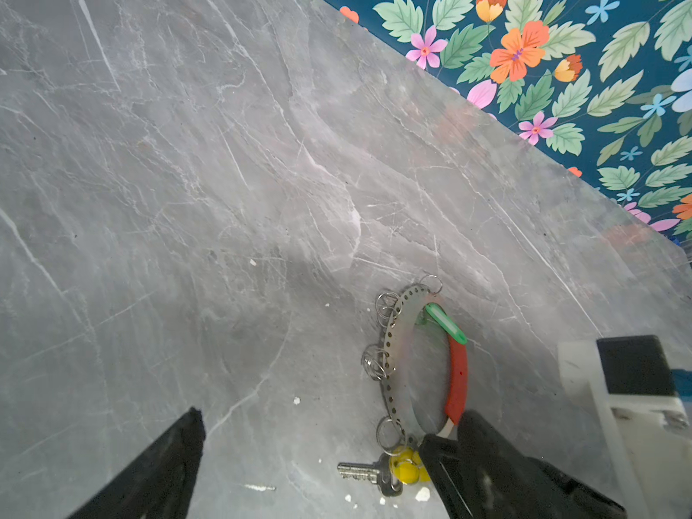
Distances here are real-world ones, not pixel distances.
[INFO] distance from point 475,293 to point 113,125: 36.7 cm
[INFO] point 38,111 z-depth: 20.5 cm
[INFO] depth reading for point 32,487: 13.9 cm
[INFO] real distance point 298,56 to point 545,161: 44.9 cm
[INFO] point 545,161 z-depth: 52.8 cm
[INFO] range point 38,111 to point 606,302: 66.5 cm
